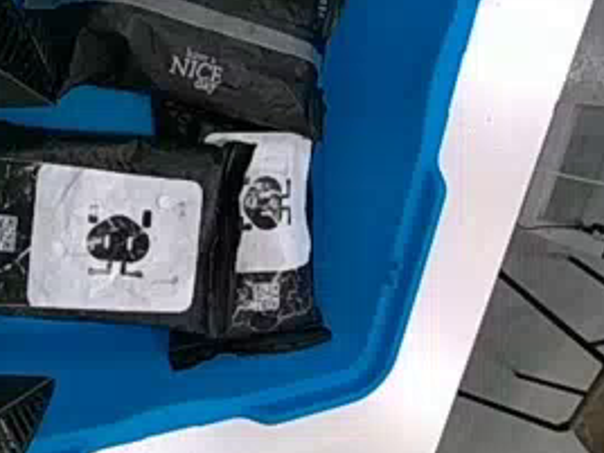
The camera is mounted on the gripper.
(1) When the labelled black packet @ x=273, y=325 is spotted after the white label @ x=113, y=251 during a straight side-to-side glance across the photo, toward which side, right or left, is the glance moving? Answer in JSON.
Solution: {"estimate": "right"}
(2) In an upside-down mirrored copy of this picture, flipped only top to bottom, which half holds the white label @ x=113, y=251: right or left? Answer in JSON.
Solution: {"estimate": "left"}
